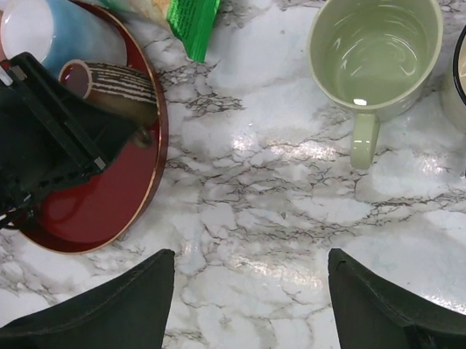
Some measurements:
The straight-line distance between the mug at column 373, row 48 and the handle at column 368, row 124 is 10.9cm.
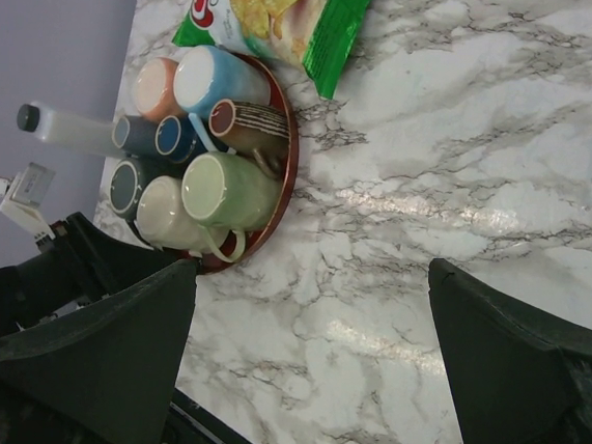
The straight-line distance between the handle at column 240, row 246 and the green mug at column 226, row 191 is 10.4cm.
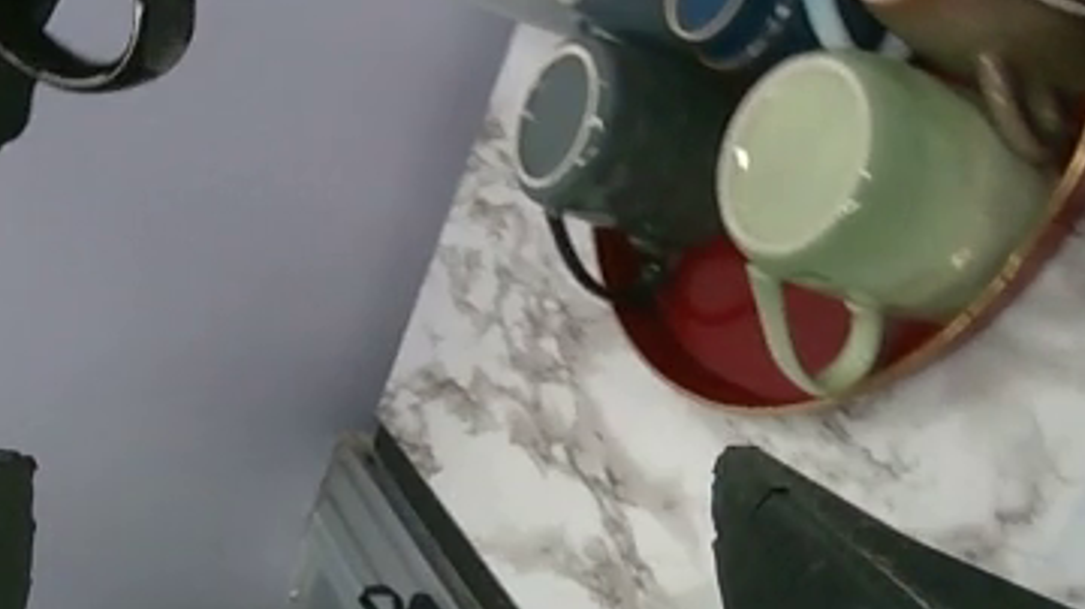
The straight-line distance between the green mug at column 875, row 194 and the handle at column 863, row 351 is 9.8cm.
